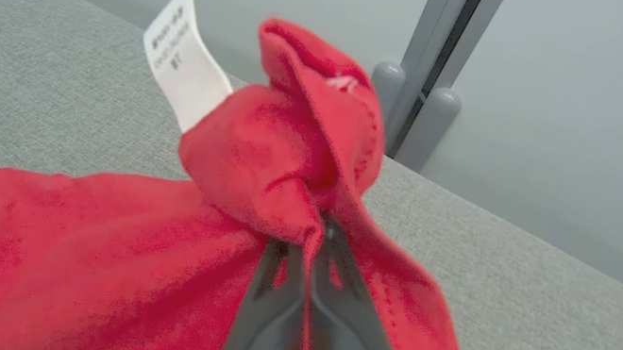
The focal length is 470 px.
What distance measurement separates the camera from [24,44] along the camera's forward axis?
290 mm

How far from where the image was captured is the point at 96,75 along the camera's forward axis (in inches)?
11.25

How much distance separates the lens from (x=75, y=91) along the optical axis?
0.272m

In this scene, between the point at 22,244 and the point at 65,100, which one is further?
the point at 65,100

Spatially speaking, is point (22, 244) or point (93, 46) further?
point (93, 46)

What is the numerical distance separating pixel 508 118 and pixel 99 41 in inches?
16.02

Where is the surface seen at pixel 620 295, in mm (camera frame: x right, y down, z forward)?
(186, 73, 271)

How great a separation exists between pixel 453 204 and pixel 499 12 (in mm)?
246

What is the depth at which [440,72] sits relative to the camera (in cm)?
51.6

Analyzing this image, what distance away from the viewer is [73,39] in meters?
0.305

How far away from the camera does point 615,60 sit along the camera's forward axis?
1.367 ft

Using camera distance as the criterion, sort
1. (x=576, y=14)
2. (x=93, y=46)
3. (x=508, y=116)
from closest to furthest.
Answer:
(x=93, y=46) → (x=576, y=14) → (x=508, y=116)

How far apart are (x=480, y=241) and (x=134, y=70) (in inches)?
9.41

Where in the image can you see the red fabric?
(41,275)

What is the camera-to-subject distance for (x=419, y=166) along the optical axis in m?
0.604

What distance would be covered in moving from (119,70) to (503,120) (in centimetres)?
39.7

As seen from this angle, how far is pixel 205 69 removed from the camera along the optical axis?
120 mm

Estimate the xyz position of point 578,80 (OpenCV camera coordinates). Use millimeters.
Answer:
(255, -90, 444)
